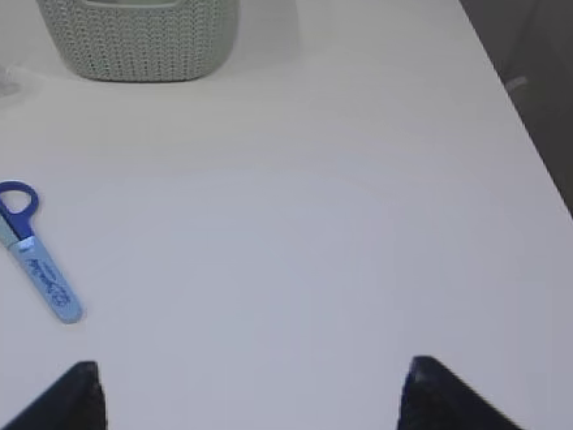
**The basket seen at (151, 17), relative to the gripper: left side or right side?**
left

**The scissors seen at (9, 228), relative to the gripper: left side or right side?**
left

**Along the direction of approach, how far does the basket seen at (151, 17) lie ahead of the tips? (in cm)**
about 38.7 centimetres

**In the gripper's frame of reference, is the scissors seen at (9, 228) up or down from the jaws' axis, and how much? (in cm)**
9.0 centimetres down

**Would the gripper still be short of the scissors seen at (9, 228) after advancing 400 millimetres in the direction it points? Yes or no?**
no

